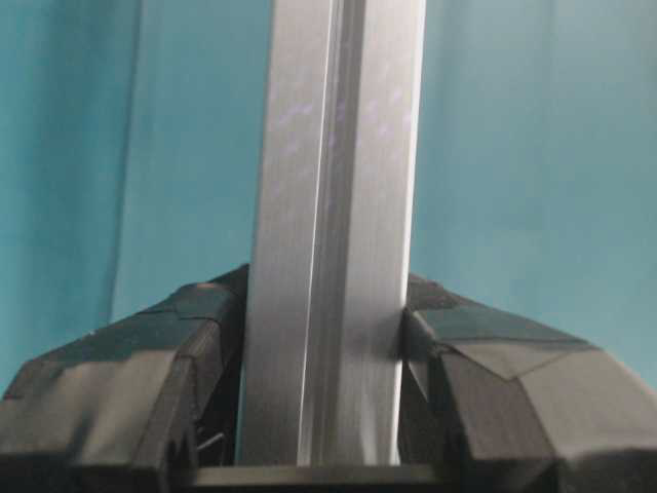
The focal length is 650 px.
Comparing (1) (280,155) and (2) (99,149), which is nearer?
(1) (280,155)

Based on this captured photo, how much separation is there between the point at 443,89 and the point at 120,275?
0.936 ft

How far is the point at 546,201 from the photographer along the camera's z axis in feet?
1.658

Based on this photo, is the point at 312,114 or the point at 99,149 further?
the point at 99,149

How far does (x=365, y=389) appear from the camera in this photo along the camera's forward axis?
0.118 m

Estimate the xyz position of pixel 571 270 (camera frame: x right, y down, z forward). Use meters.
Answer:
(0.197, 0.022, 0.504)

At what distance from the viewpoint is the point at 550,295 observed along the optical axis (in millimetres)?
504

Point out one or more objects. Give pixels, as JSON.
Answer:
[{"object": "rail", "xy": [334, 205]}]

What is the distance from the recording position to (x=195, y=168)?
19.56 inches

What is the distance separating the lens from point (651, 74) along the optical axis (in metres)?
0.502

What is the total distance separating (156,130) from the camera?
1.630 feet

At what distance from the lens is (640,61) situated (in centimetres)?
50.2

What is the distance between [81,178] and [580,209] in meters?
0.376

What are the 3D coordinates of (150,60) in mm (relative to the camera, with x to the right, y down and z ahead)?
(-127, -139, 497)

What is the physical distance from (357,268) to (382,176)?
1.7 centimetres

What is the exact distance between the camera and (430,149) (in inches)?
19.92
